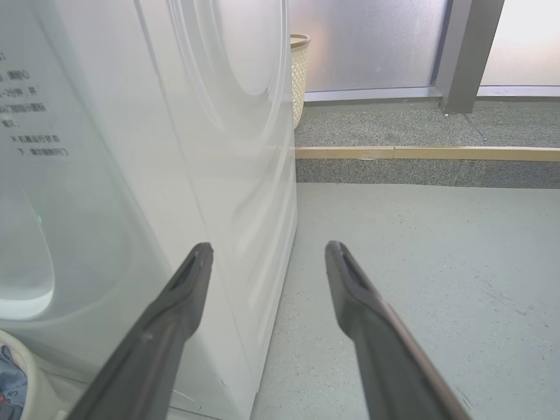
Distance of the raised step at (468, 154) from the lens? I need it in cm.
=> 74.7 centimetres
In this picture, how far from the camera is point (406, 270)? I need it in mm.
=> 598 millimetres
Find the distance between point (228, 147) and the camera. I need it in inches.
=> 9.9 inches
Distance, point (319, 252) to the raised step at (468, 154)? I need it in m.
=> 0.474 metres
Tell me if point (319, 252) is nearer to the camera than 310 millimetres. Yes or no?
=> No
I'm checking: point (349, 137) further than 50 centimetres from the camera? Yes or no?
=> Yes
